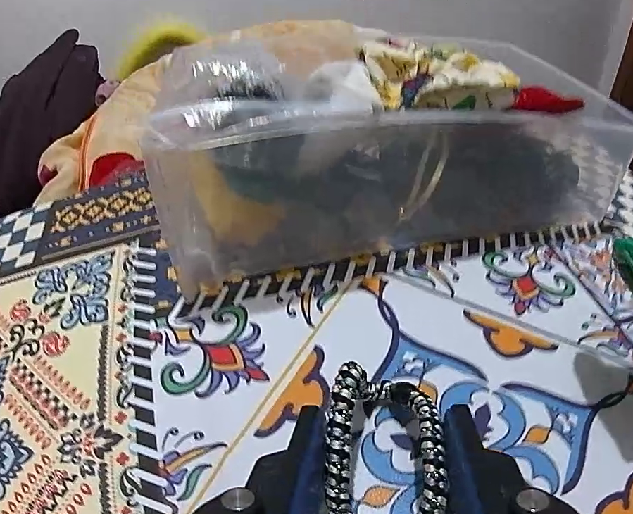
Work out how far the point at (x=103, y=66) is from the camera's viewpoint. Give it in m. 1.308 m
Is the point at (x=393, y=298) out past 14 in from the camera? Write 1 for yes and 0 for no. 0
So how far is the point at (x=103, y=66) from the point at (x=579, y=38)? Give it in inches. 83.1 in
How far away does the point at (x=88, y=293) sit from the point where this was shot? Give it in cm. 19.9 cm
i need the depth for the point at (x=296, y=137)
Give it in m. 0.154 m
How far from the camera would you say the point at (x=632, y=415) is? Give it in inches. 5.2 in
